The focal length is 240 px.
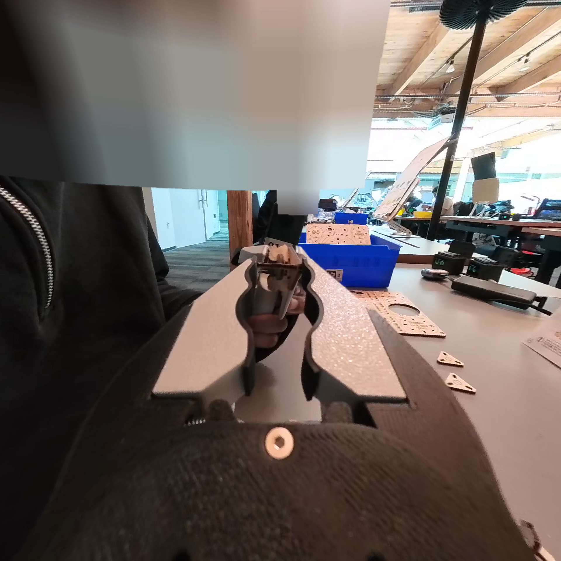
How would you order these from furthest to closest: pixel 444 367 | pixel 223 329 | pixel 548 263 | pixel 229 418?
pixel 548 263 → pixel 444 367 → pixel 223 329 → pixel 229 418

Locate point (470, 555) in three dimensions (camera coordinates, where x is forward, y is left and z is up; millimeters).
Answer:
(37, -30, -43)

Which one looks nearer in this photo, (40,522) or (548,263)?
(40,522)

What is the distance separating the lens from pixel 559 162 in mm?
4405

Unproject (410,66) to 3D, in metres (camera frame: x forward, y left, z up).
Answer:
(4.318, -2.382, 3.921)

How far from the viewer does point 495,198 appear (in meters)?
2.196

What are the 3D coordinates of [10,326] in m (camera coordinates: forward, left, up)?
(0.155, 0.178, -0.031)

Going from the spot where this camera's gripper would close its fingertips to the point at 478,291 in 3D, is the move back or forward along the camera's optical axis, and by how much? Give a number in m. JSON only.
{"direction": "forward", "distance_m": 0.348}

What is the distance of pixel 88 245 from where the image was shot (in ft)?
0.741

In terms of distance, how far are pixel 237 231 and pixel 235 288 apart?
1973 millimetres

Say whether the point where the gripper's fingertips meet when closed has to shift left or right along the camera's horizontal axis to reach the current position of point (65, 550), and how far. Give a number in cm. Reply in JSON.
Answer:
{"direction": "left", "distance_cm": 3.4}

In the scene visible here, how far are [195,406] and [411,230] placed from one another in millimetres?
4772

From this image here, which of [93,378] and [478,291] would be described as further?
[478,291]

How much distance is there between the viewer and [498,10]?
1.214m

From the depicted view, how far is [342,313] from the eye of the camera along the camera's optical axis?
91mm

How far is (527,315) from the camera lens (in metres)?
0.436

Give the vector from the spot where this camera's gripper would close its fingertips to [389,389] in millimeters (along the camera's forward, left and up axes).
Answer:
(-88, -30, -44)

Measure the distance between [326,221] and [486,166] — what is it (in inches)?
66.91

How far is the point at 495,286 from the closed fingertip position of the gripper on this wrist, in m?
0.576

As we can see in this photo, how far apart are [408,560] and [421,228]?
4719 mm

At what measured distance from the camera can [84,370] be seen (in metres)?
0.197

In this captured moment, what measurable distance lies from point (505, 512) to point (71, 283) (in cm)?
28.4

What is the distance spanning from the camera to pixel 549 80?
4666mm

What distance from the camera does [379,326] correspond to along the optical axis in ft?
0.279

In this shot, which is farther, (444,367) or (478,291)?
(478,291)

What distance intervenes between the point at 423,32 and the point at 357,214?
387.9 centimetres

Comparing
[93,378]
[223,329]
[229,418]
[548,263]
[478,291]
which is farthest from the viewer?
[548,263]
